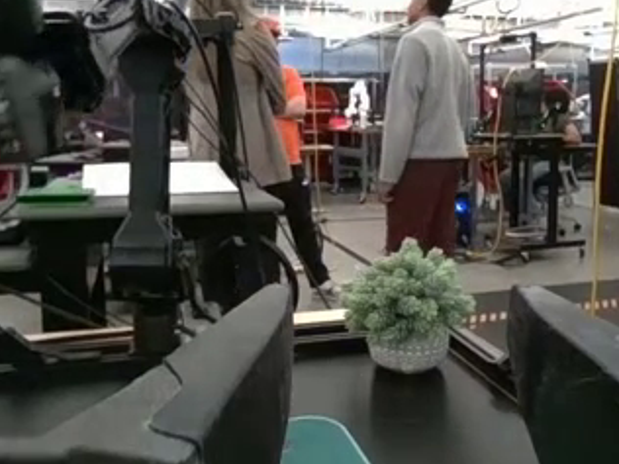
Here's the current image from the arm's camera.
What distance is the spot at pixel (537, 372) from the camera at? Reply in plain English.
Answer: Depth: 0.3 feet.
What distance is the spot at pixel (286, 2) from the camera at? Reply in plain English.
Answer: Depth: 15.8 feet.
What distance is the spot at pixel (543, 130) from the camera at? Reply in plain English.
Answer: Depth: 14.9 feet.
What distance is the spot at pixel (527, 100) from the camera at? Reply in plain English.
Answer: Depth: 15.0 feet.
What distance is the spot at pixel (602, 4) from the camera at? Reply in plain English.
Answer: Depth: 15.9 feet.
